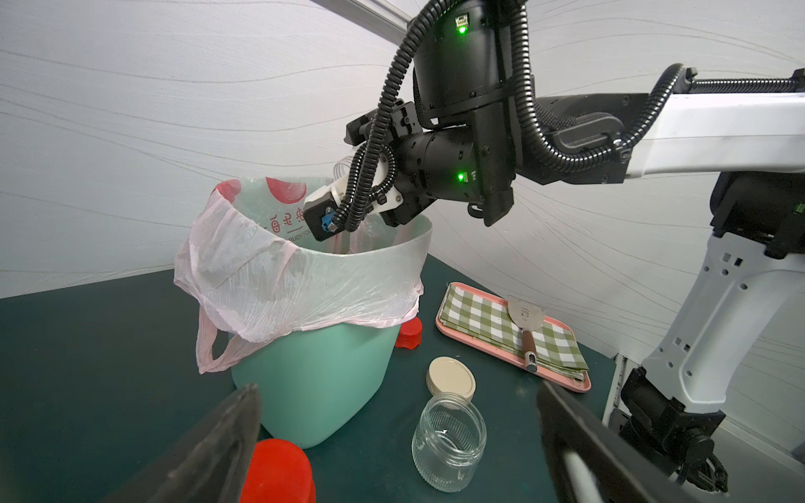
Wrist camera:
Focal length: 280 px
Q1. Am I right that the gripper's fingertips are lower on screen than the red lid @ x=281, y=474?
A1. No.

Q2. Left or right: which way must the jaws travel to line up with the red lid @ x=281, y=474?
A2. Left!

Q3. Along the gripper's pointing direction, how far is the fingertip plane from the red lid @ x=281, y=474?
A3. 5 centimeters more.

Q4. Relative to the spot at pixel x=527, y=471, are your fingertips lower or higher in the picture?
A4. The fingertips are higher in the picture.

